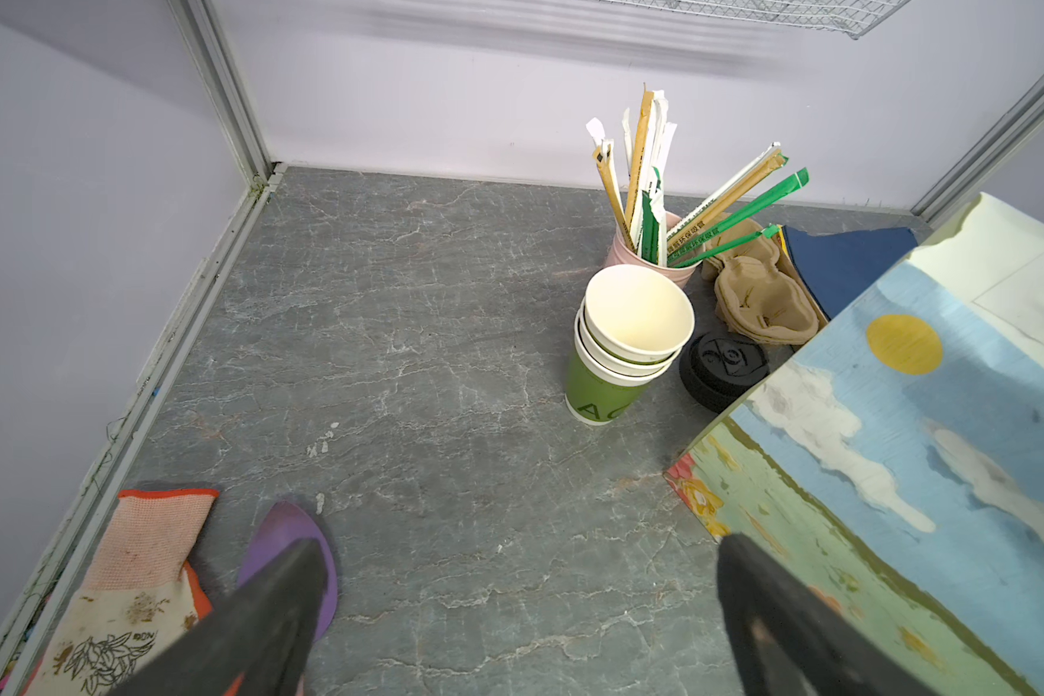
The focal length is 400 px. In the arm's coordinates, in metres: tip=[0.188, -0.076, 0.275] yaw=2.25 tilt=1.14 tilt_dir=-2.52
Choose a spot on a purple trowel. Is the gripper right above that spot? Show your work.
Purple trowel: pixel (286, 524)
Where the gripper would land: (466, 641)
Error right in the picture ≈ -0.150 m
Error up in the picture ≈ 0.072 m
Picture right, in the arm's axes = (cos(yaw), sin(yaw)) = (cos(2.25), sin(2.25)) = (-0.628, 0.778)
Picture up, in the arm's axes = (-sin(yaw), cos(yaw)) = (-0.778, -0.628)
Move = error right × picture right + error up × picture up = -0.150 × (-0.628, 0.778) + 0.072 × (-0.778, -0.628) = (0.038, -0.162) m
Target = tip + move = (0.188, -0.076) + (0.038, -0.162) = (0.226, -0.238) m
Distance to move = √(0.038² + (-0.162)²) = 0.166 m
Lined up (within 0.02 m)? 0.166 ≥ 0.02, so no
